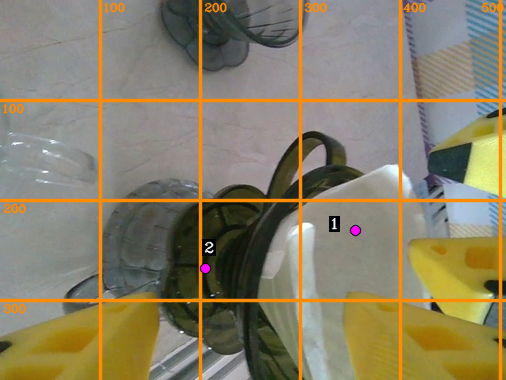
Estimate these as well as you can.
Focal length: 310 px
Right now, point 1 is 0.050 metres from the gripper tips.
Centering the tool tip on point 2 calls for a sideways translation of 0.024 metres to the left.
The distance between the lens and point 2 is 0.169 metres.
